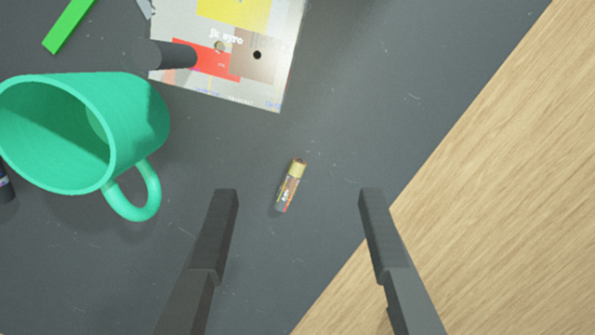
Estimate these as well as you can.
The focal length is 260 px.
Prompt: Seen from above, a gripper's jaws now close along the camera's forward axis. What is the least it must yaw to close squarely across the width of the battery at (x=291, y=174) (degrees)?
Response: 68

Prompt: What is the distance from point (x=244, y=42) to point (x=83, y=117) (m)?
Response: 0.166

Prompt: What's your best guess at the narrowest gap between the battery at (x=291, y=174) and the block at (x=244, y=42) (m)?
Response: 0.050

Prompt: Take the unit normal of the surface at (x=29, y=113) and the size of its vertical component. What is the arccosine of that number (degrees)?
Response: 89

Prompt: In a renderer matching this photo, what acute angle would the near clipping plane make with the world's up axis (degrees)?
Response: 68

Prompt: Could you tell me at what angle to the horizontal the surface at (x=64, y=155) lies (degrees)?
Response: 89

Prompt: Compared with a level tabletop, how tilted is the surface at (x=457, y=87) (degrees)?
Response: 0

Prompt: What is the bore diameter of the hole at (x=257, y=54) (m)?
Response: 0.005

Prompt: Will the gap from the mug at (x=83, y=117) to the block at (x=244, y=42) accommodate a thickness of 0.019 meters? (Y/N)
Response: Y

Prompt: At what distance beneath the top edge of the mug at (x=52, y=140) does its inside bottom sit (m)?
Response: 0.069

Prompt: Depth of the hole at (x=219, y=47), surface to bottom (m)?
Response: 0.005

